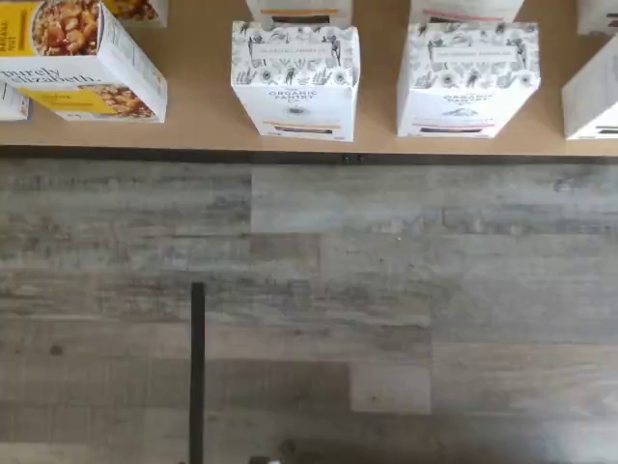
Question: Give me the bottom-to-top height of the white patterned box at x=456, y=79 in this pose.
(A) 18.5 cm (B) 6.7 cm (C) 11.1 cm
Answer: (A) 18.5 cm

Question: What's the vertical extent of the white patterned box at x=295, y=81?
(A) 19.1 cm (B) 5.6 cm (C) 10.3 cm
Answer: (A) 19.1 cm

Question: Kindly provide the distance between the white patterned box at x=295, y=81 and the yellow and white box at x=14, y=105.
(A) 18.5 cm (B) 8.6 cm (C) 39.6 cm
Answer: (C) 39.6 cm

